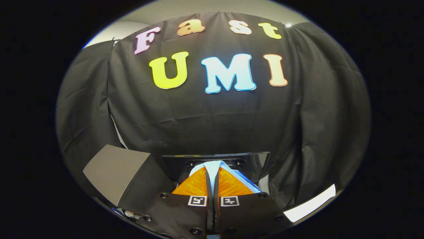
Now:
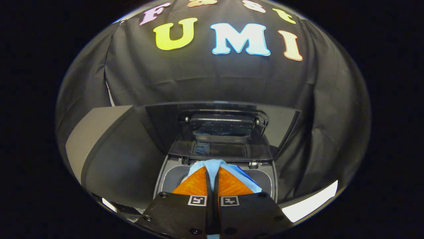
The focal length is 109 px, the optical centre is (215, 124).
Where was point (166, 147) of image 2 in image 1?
[175, 177]
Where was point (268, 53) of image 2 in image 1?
[254, 86]
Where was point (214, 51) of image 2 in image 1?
[206, 90]
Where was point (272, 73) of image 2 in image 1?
[259, 105]
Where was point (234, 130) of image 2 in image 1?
hidden
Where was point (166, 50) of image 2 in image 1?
[164, 89]
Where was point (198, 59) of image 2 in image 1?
[193, 99]
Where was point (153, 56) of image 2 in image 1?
[152, 94]
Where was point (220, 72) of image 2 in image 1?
[213, 110]
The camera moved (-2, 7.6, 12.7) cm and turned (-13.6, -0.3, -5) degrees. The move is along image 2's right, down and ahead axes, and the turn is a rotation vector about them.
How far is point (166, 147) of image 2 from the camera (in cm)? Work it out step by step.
Same point in image 1: (175, 177)
Lens distortion: too large to triangulate
Estimated depth ≈ 32.4 cm
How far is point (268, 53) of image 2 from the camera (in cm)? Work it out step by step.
Same point in image 1: (254, 86)
Lens distortion: too large to triangulate
Estimated depth ≈ 46.1 cm
